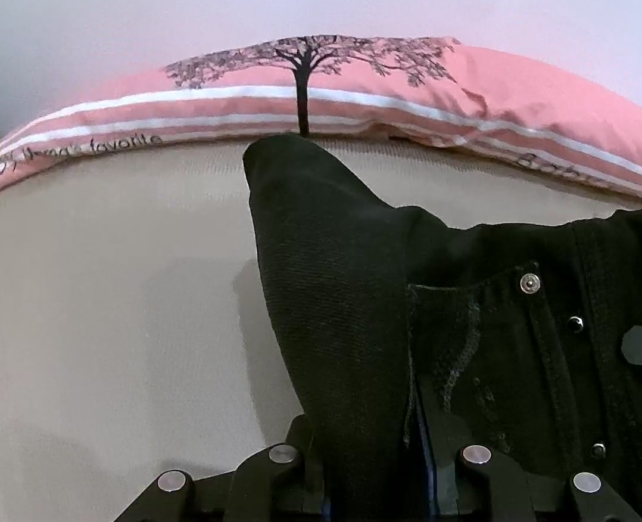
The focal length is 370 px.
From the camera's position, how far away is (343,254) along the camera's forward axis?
0.376 ft

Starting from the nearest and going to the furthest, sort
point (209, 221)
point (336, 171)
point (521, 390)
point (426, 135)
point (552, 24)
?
point (521, 390) < point (336, 171) < point (209, 221) < point (426, 135) < point (552, 24)

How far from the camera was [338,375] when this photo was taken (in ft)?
0.322

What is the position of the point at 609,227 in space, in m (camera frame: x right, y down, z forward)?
(0.132, -0.018, 0.131)

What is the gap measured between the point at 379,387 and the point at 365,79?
223 mm

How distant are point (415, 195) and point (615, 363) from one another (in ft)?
0.612

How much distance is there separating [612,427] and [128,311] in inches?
10.43

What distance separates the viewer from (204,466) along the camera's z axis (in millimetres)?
159

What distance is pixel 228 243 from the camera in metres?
0.237

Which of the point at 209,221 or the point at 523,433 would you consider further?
the point at 209,221

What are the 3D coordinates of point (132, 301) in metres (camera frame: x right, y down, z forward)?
(-0.121, 0.023, 0.211)

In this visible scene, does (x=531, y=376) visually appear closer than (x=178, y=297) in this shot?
Yes

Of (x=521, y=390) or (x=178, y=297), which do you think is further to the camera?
(x=178, y=297)

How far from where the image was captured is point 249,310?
21.0 cm

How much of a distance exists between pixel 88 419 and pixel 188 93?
236 millimetres

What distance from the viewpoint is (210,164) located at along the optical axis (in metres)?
0.277

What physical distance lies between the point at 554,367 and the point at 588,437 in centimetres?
3.6

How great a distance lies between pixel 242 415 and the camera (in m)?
0.175

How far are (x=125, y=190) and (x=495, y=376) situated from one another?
0.937 ft

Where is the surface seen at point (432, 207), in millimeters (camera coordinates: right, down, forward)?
(81, -41, 261)

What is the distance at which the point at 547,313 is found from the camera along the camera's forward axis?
12.5cm

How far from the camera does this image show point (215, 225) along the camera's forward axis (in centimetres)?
24.5

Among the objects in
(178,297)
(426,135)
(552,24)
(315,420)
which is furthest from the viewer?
(552,24)
